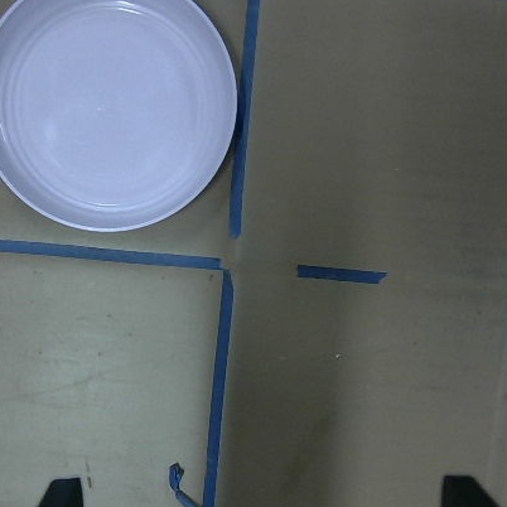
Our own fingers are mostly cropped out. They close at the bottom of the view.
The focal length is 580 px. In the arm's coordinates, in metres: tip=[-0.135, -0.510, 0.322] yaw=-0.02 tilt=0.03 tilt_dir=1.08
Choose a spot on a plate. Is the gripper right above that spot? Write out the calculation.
Plate: at (106, 82)
Going straight down, the gripper lands at: (229, 313)
Gap right in the image: about -0.098 m
Gap up in the image: about 0.187 m
Image right, in the arm's axes = (cos(yaw), sin(yaw)) = (cos(-0.02), sin(-0.02)) = (1.000, -0.020)
Image up, in the arm's axes = (-sin(yaw), cos(yaw)) = (0.020, 1.000)
Move = gap right * image right + gap up * image up = -0.098 * (1.000, -0.020) + 0.187 * (0.020, 1.000) = (-0.094, 0.189) m
Goal = tip + move = (-0.135, -0.510) + (-0.094, 0.189) = (-0.229, -0.321) m
Distance to move = sqrt((-0.094)^2 + 0.189^2) = 0.211 m
Lined up (within 0.02 m)? 0.211 >= 0.02, so no
